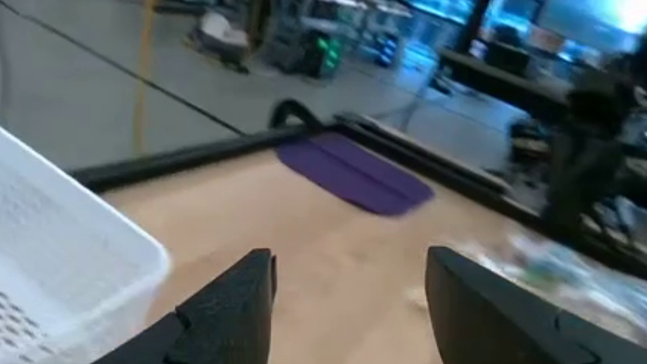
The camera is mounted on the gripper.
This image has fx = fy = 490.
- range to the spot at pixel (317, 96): 4497mm
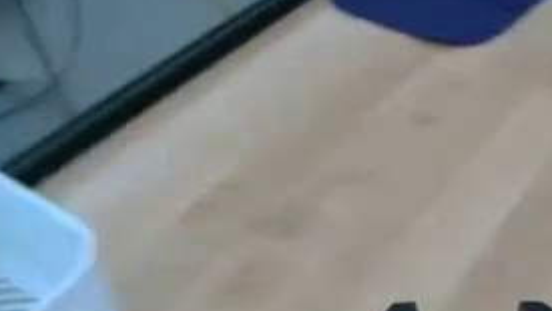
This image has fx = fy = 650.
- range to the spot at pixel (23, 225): 384mm
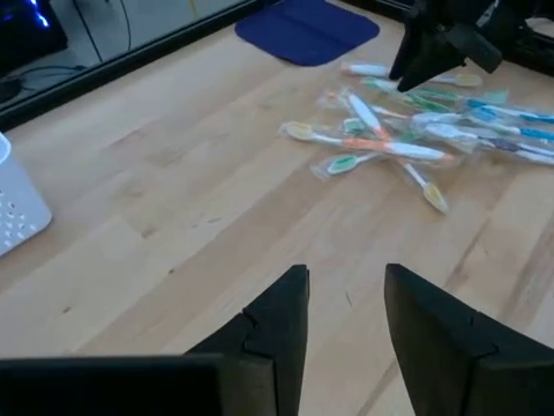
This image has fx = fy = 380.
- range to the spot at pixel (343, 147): 419mm
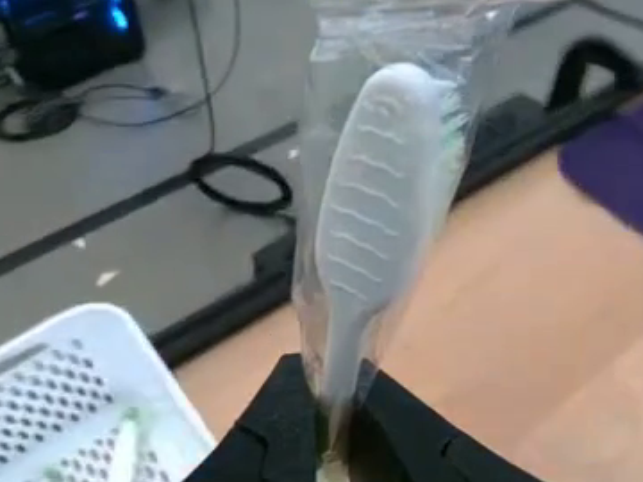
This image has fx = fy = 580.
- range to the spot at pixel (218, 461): 65mm
